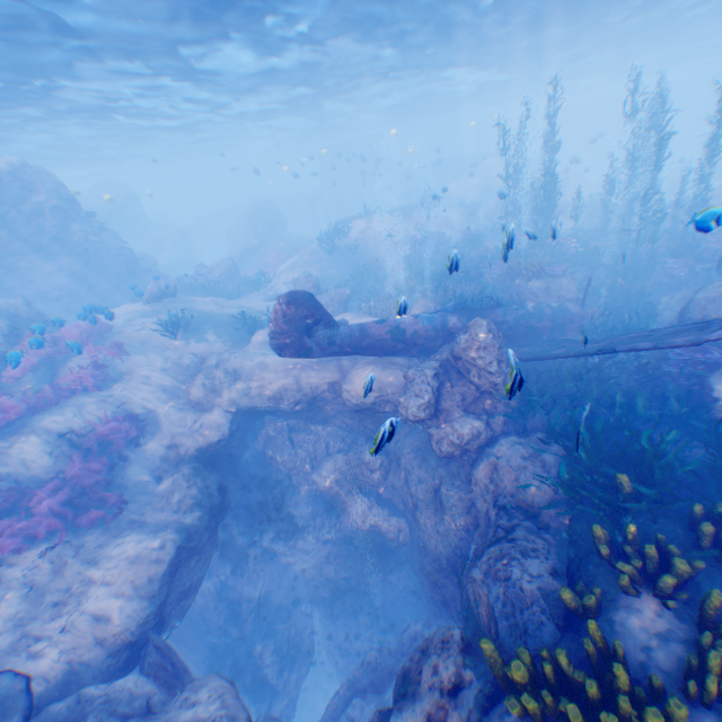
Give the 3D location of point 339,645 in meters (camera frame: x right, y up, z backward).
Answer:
(-0.90, -11.59, -14.69)

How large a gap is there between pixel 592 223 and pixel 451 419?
23108 millimetres

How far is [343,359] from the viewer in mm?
12328

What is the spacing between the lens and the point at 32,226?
1923 cm

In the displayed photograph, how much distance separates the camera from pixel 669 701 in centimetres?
343

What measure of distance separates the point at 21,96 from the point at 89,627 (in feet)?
82.9

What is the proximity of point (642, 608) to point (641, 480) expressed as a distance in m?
2.57

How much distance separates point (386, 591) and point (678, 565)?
12390 millimetres

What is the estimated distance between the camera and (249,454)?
1459 cm

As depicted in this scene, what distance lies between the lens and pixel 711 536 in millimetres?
5059

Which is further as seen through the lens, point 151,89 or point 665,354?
point 151,89

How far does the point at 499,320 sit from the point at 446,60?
82.4 ft

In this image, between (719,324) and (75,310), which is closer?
(719,324)

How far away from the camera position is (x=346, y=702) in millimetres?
9711

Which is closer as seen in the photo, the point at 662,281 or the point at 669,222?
the point at 662,281

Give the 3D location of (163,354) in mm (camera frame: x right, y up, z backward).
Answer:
(-7931, 249, -14461)

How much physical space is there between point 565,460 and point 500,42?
96.4 ft

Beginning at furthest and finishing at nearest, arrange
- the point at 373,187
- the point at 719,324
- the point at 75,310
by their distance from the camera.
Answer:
1. the point at 373,187
2. the point at 75,310
3. the point at 719,324

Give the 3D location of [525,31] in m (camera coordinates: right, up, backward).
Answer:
(10.44, 20.99, -22.97)

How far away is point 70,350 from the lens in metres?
13.8

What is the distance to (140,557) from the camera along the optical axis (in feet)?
26.3

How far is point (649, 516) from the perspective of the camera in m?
5.83

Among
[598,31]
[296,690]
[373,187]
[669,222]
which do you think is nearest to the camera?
[296,690]
